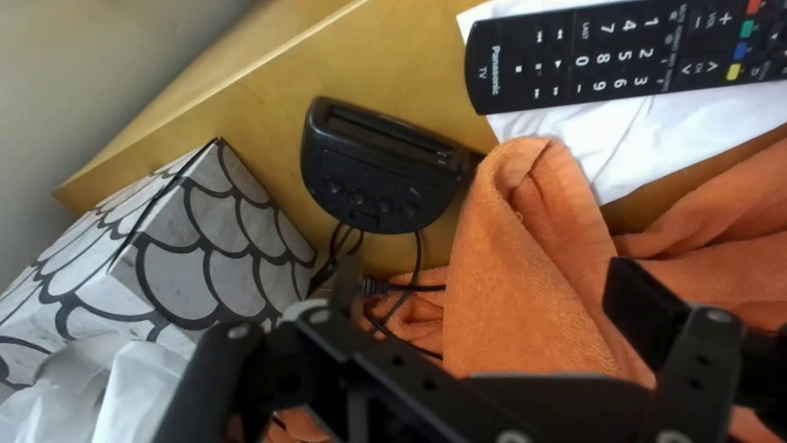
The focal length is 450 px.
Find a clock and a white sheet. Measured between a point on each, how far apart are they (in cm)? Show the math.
Clock: pixel (383, 162), depth: about 24.9 cm
White sheet: pixel (627, 135), depth: about 26.1 cm
Difference in the image plane: about 14.2 cm
Depth difference = 26.1 - 24.9 = 1.2 cm
Straight-line distance = sqrt(difference in the image plane^2 + depth difference^2) = sqrt(14.2^2 + 1.2^2) = 14.3 cm
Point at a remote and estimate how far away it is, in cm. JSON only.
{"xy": [627, 55], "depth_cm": 23.2}
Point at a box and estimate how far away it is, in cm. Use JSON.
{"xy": [203, 258], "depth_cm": 23.6}
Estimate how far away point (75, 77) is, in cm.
41.8
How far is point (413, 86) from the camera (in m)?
0.270
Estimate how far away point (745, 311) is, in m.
0.272
